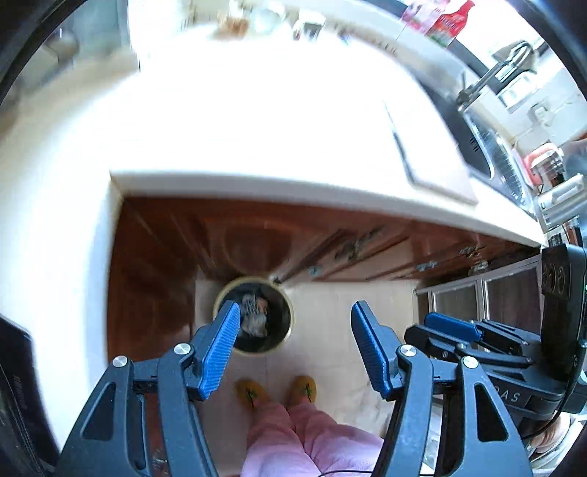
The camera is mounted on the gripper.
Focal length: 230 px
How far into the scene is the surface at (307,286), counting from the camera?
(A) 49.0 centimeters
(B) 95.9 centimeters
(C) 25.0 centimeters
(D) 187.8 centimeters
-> (B) 95.9 centimeters
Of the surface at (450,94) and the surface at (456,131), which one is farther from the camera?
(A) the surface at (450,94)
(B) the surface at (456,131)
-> (A) the surface at (450,94)
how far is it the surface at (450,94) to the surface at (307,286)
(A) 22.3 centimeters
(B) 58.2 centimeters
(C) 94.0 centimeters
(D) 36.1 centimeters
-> (C) 94.0 centimeters
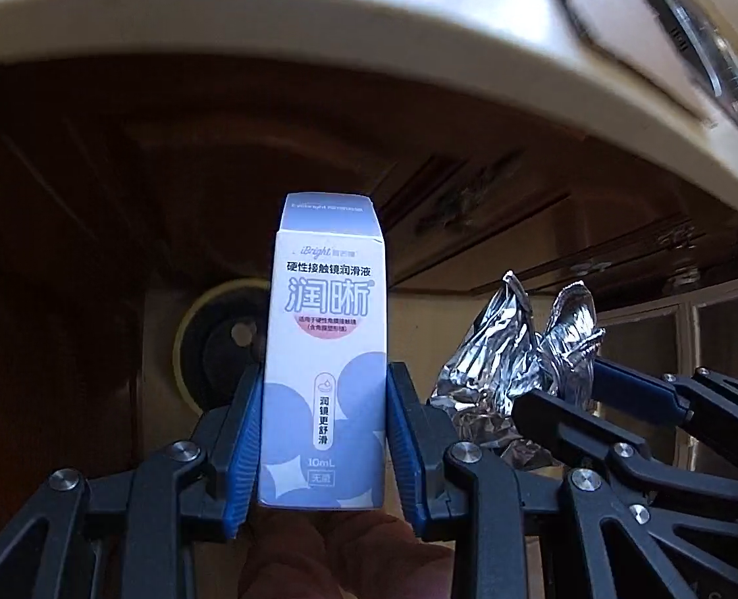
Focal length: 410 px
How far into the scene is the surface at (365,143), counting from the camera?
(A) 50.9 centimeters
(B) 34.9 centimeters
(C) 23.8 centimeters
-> (C) 23.8 centimeters
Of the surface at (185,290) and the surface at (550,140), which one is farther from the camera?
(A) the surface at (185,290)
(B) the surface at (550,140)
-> (A) the surface at (185,290)
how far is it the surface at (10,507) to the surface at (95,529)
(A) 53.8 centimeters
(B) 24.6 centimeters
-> (B) 24.6 centimeters
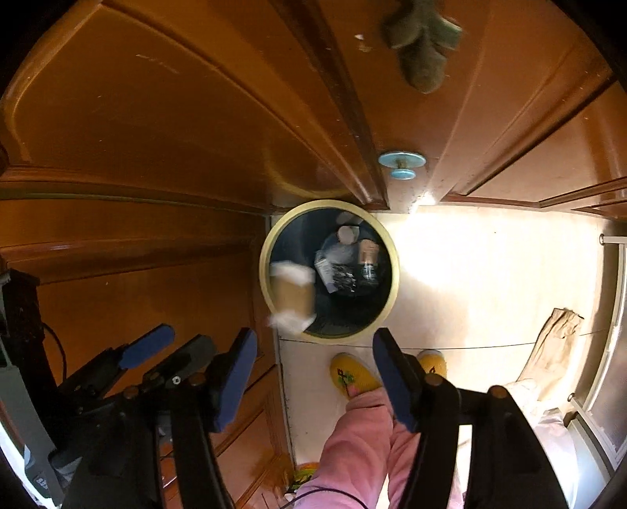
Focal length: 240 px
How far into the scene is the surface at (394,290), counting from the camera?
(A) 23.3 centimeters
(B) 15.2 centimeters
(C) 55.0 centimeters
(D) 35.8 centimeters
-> (D) 35.8 centimeters
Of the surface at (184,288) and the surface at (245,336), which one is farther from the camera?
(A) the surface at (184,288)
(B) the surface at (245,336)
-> (A) the surface at (184,288)
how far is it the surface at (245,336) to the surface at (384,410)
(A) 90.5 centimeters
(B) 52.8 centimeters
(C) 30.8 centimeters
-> (B) 52.8 centimeters
